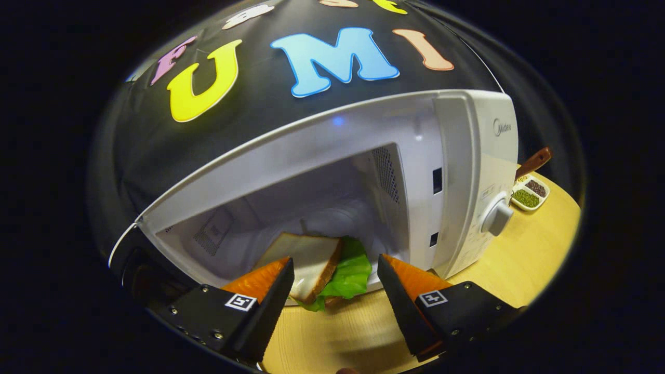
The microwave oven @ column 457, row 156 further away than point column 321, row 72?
Nope
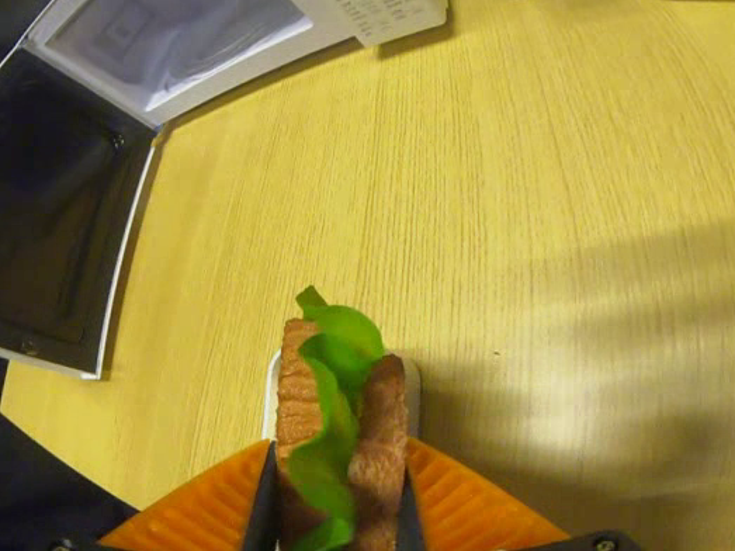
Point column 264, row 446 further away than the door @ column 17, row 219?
Nope
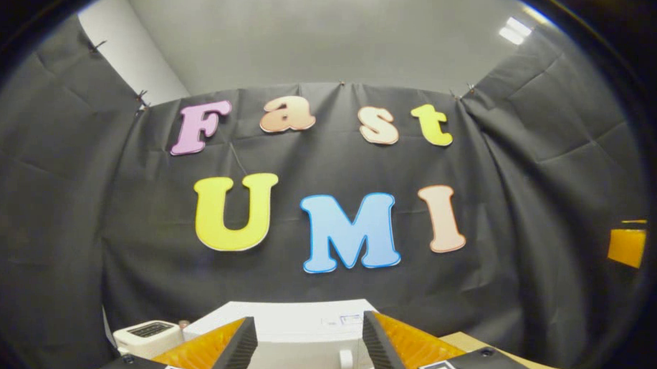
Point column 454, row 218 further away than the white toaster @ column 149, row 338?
Yep
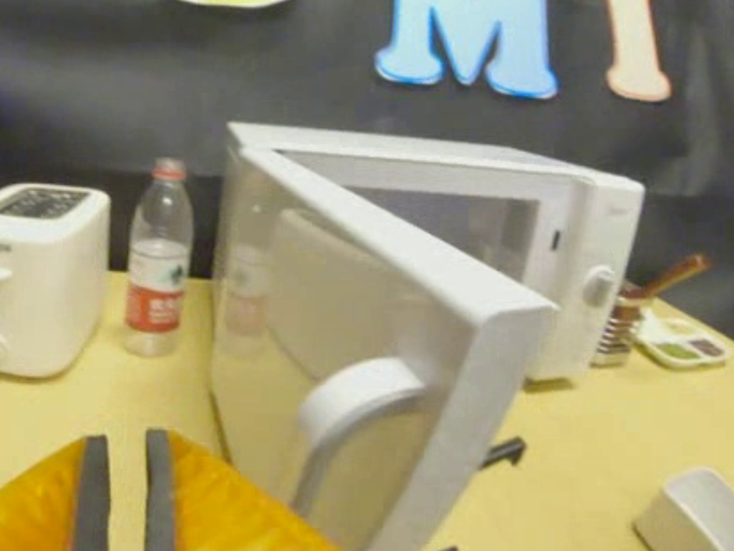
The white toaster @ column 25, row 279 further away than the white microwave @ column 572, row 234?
Nope
